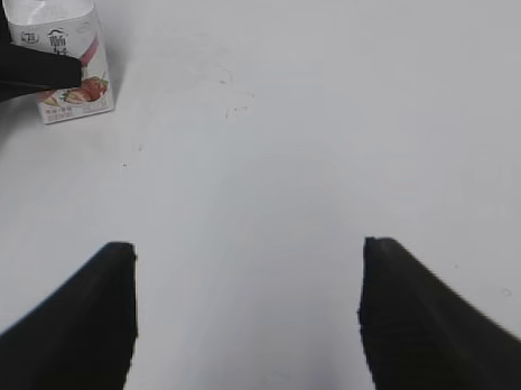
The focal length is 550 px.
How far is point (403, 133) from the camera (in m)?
0.45
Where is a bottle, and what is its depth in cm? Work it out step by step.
Pixel: (48, 2)
Edge pixels: (13, 40), (98, 18)
Span in the image = √((98 − 13)² + (40 − 18)²) = 88 px
Real span ≈ 5.6 cm
Distance = focal length × real span / span in the image = 550 × 5.6 / 88 = 35.0 cm
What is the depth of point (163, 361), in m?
0.33
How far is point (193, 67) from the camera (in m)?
0.48
